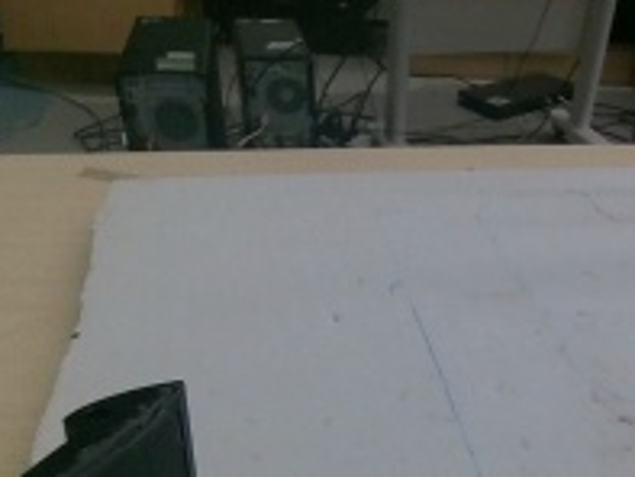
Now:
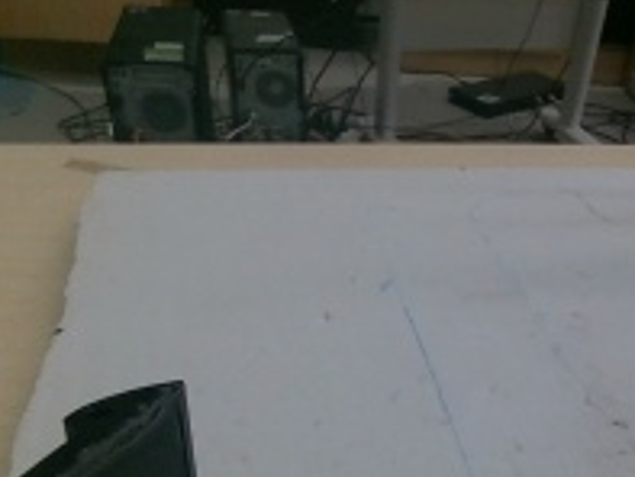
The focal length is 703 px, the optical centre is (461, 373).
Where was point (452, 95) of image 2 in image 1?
[462, 98]
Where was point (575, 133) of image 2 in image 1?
[585, 134]
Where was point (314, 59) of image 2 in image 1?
[324, 65]
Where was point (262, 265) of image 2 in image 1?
[273, 269]
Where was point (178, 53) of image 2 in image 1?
[190, 62]
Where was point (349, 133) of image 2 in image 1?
[359, 138]
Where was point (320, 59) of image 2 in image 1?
[330, 65]
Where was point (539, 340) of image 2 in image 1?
[546, 338]
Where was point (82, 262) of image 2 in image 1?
[97, 268]
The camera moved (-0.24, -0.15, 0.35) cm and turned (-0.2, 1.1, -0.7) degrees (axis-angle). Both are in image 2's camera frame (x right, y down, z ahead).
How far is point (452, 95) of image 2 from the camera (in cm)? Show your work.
Same point in image 1: (462, 98)
Lens distortion: small
With the camera's turn undone = (462, 98) rotated by (0.2, -1.1, 0.7) degrees = (452, 95)
Parallax in x = 452 - 452 = 0 px, too small to triangulate
Depth by eye ~ 228.3 cm
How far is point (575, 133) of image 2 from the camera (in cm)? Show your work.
Same point in image 1: (585, 134)
Lens distortion: small
With the camera's turn undone = (585, 134) rotated by (0.2, -1.1, 0.7) degrees = (574, 133)
Parallax in x = 574 - 575 = -1 px, too small to triangulate
Depth by eye ~ 205.8 cm
